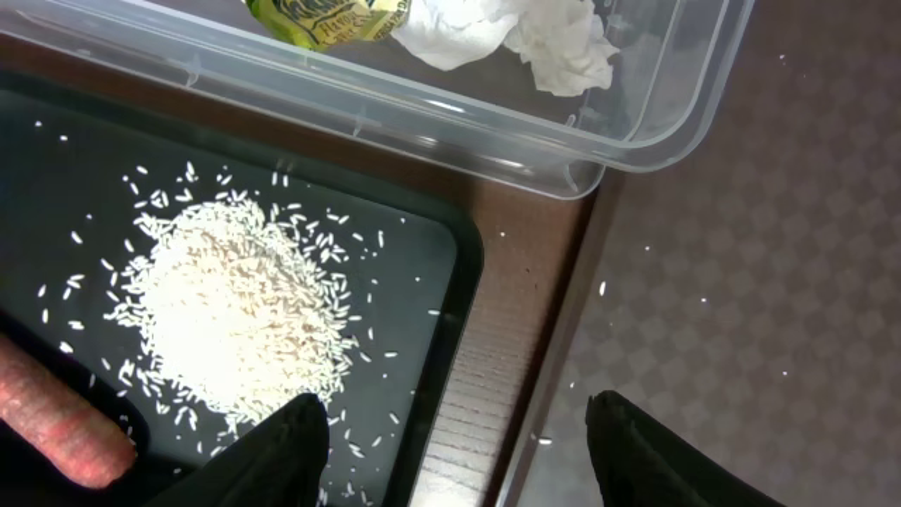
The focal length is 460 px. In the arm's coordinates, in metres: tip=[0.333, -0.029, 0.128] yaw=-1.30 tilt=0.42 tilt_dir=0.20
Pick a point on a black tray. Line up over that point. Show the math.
Black tray: pixel (66, 195)
Where the gripper would land: (442, 312)
Offset right in the picture ≈ -0.189 m
Offset up in the picture ≈ 0.057 m
Picture right, in the arm's axes = (cos(yaw), sin(yaw)) = (cos(-1.30), sin(-1.30)) = (0.267, -0.964)
Picture up, in the arm's axes = (-sin(yaw), cos(yaw)) = (0.964, 0.267)
Move = offset right * picture right + offset up * picture up = -0.189 * (0.267, -0.964) + 0.057 * (0.964, 0.267) = (0.004, 0.197) m
New position = tip + move = (0.333, -0.029) + (0.004, 0.197) = (0.337, 0.168) m
Distance to move = sqrt(0.004^2 + 0.197^2) = 0.197 m
Already lined up (within 0.02 m)? 0.197 >= 0.02, so no
